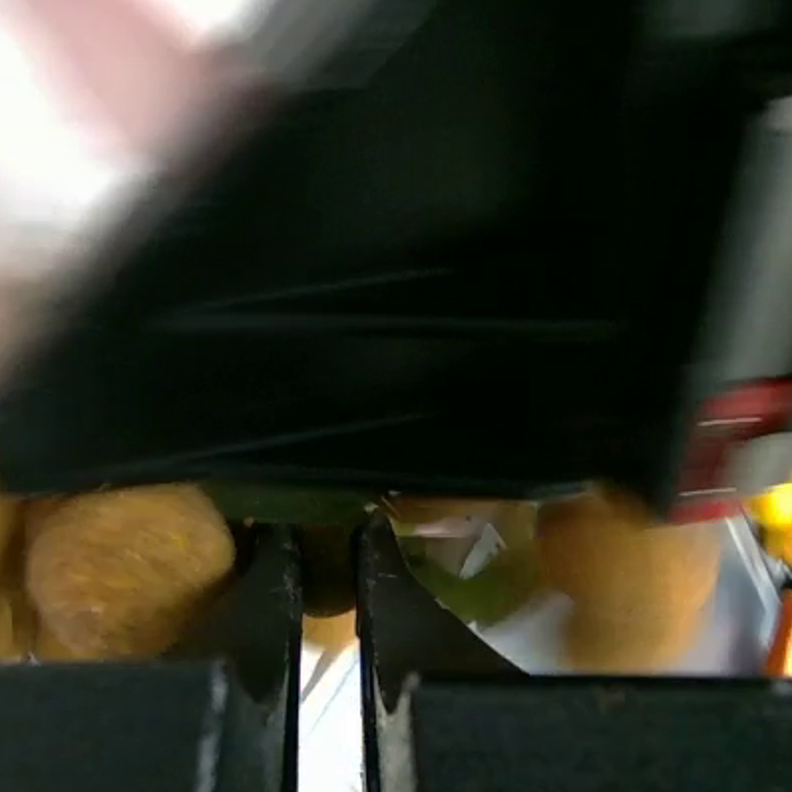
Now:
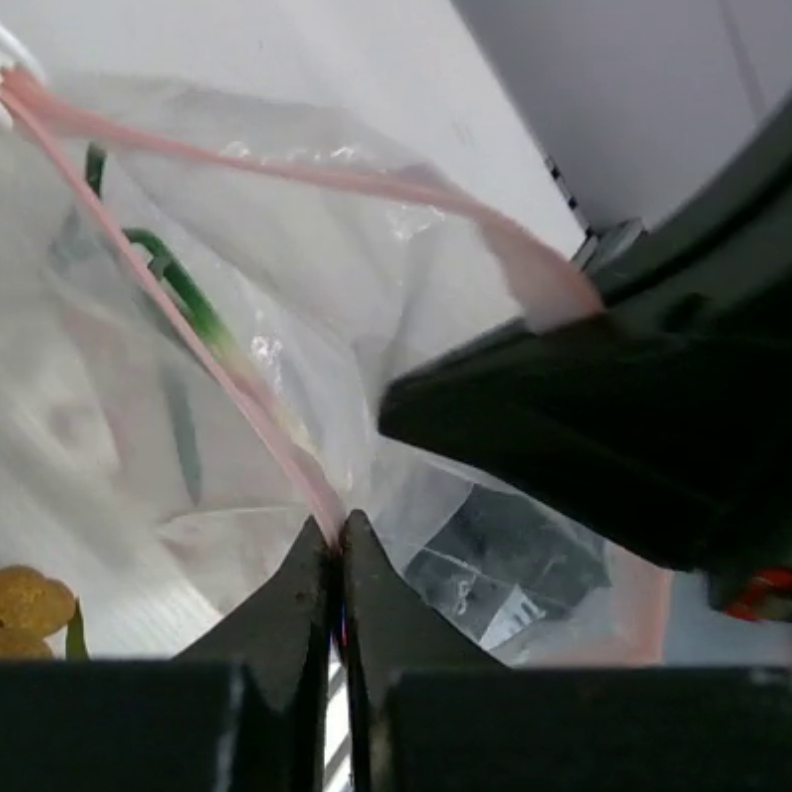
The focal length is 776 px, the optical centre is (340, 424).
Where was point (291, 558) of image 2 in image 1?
on the gripper
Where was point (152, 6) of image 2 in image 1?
out of view
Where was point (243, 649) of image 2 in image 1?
on the gripper
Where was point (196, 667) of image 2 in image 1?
on the gripper
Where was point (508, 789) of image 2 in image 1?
on the gripper
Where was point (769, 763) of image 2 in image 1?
on the gripper
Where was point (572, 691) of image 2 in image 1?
on the gripper
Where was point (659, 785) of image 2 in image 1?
on the gripper
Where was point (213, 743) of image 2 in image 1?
on the gripper
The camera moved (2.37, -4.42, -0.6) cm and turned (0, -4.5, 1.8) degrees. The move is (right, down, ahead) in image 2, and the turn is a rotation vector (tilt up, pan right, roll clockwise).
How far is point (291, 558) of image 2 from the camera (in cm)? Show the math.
In image 1: it moves with the camera, so can't triangulate
Depth by eye ≈ 11.8 cm
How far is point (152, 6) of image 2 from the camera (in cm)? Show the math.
In image 1: out of view, so can't triangulate
Depth by eye ≈ 40.6 cm
